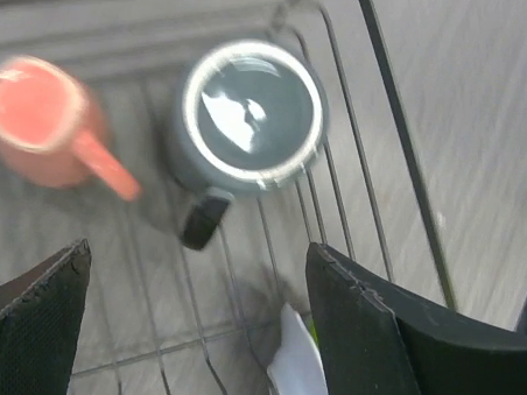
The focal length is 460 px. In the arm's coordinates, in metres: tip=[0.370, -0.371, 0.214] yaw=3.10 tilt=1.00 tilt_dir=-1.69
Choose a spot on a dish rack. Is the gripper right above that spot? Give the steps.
Dish rack: pixel (170, 385)
Where the gripper would land: (174, 245)
Error right in the image ≈ -0.002 m
Error up in the image ≈ -0.100 m
Image right, in the arm's axes = (cos(yaw), sin(yaw)) = (cos(3.10), sin(3.10)) = (-0.999, 0.042)
Image up, in the arm's axes = (-sin(yaw), cos(yaw)) = (-0.042, -0.999)
Move = error right × image right + error up × image up = -0.002 × (-0.999, 0.042) + (-0.100) × (-0.042, -0.999) = (0.006, 0.100) m
Goal = tip + move = (0.370, -0.371) + (0.006, 0.100) = (0.376, -0.271) m
Distance to move = √(0.006² + 0.100²) = 0.100 m
Lined up (within 0.02 m)? 0.100 ≥ 0.02, so no
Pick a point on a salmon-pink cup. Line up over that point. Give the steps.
Salmon-pink cup: pixel (43, 122)
Where the gripper would land: (174, 245)
Error right in the image ≈ -0.069 m
Error up in the image ≈ 0.058 m
Image right, in the arm's axes = (cos(yaw), sin(yaw)) = (cos(3.10), sin(3.10)) = (-0.999, 0.042)
Image up, in the arm's axes = (-sin(yaw), cos(yaw)) = (-0.042, -0.999)
Move = error right × image right + error up × image up = -0.069 × (-0.999, 0.042) + 0.058 × (-0.042, -0.999) = (0.066, -0.061) m
Goal = tip + move = (0.370, -0.371) + (0.066, -0.061) = (0.436, -0.432) m
Distance to move = √(0.066² + (-0.061)²) = 0.090 m
Already lined up (within 0.02 m)? 0.090 ≥ 0.02, so no
